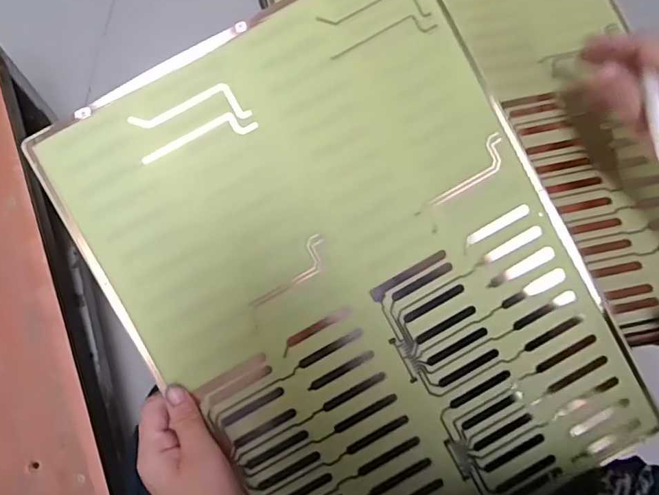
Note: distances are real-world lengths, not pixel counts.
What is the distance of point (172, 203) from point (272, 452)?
0.667 feet

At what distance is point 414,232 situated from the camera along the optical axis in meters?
0.41

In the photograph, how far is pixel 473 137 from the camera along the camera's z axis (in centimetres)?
41.7

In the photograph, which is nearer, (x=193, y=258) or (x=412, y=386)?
(x=193, y=258)

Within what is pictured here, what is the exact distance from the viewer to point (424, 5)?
1.309ft

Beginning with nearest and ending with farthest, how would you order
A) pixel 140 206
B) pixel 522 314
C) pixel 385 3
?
pixel 140 206 < pixel 385 3 < pixel 522 314

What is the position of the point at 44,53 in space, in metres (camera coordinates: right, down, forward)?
(-0.606, -0.416, 0.992)

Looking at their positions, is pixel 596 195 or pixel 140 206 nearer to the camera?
pixel 140 206

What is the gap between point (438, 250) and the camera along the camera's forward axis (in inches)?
16.58

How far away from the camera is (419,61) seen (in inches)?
15.85

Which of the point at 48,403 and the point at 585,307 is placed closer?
the point at 585,307

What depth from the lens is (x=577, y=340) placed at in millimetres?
452

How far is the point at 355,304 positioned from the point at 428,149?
0.426 feet

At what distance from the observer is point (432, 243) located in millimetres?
420

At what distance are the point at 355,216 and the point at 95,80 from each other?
80.0 cm

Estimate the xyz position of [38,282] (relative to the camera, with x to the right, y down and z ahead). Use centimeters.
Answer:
(-32.0, 4.0, 52.6)

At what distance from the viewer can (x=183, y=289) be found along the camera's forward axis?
37.2cm

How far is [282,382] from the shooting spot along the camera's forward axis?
16.00 inches

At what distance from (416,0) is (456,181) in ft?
0.46

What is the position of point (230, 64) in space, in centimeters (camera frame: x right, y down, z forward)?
(-7.2, -13.3, 36.2)

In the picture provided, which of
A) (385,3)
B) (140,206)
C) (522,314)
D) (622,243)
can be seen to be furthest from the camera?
(622,243)

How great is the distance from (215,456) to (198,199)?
0.18 metres

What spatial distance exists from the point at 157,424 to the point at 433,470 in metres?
0.22
